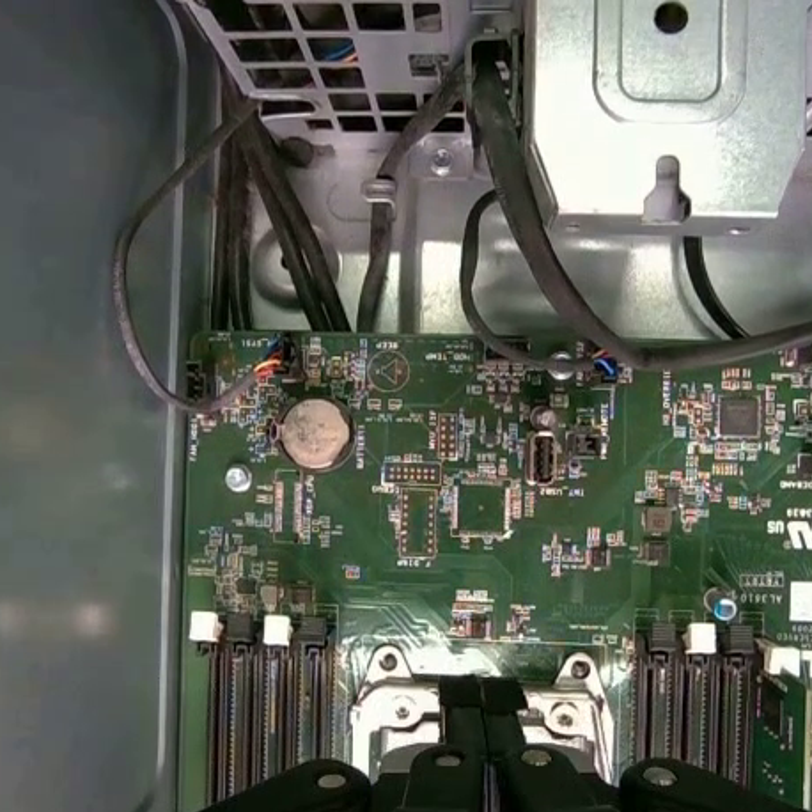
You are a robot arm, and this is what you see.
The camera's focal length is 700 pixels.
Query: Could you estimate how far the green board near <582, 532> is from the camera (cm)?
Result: 20.4 cm.
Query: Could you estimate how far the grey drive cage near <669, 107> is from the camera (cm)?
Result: 12.3 cm.
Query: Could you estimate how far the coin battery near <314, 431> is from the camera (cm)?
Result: 20.2 cm.
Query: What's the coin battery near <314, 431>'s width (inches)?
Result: 0.8 in.
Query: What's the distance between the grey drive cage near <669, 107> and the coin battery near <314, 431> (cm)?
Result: 12.4 cm.
